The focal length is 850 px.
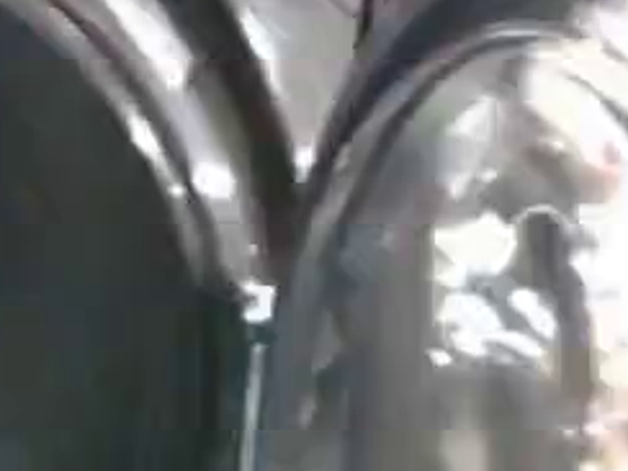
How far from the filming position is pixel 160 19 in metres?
0.530

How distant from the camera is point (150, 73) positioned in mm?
535

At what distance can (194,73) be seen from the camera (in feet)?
1.799

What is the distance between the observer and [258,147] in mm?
577

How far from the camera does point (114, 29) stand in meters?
0.516

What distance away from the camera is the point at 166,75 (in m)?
0.543

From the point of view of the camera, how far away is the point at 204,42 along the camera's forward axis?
1.788 feet
